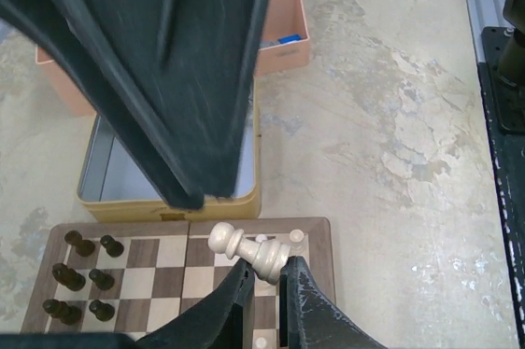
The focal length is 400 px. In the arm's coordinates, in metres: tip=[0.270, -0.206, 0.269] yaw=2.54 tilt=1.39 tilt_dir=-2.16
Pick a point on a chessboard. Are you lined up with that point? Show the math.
Chessboard: at (167, 271)
Going straight down, the gripper lands at: (275, 268)
Error right in the picture ~ -0.126 m
Error up in the picture ~ 0.090 m
Picture right, in the arm's axes = (cos(yaw), sin(yaw)) = (cos(2.54), sin(2.54)) = (-0.824, 0.566)
Picture up, in the arm's axes = (-sin(yaw), cos(yaw)) = (-0.566, -0.824)
Move = error right * picture right + error up * picture up = -0.126 * (-0.824, 0.566) + 0.090 * (-0.566, -0.824) = (0.053, -0.145) m
Goal = tip + move = (0.270, -0.206) + (0.053, -0.145) = (0.323, -0.351) m
Length of the move = sqrt(0.053**2 + (-0.145)**2) = 0.154 m
Lined up (within 0.02 m)? 0.154 >= 0.02, so no
